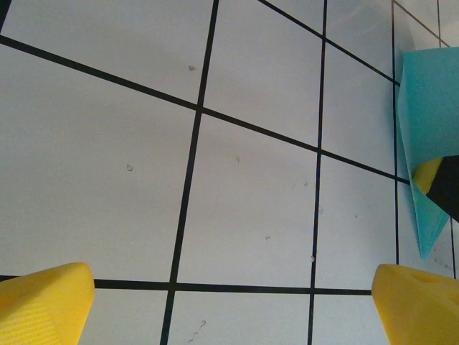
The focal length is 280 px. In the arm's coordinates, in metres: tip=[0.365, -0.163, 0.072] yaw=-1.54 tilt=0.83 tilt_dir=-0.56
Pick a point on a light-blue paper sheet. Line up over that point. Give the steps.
Light-blue paper sheet: pixel (427, 102)
Going straight down, the gripper lands at: (168, 260)
Gap right in the image ≈ 0.244 m
Gap up in the image ≈ 0.138 m
Image right, in the arm's axes = (cos(yaw), sin(yaw)) = (cos(-1.54), sin(-1.54)) = (0.031, -1.000)
Image up, in the arm's axes = (-sin(yaw), cos(yaw)) = (1.000, 0.031)
Move = gap right · image right + gap up · image up = 0.244 · (0.031, -1.000) + 0.138 · (1.000, 0.031) = (0.146, -0.240) m
New position = tip + move = (0.365, -0.163) + (0.146, -0.240) = (0.511, -0.403) m
Length of the move = √(0.146² + (-0.240)²) = 0.281 m
Lined up before the move (within 0.02 m)? 0.281 ≥ 0.02, so no
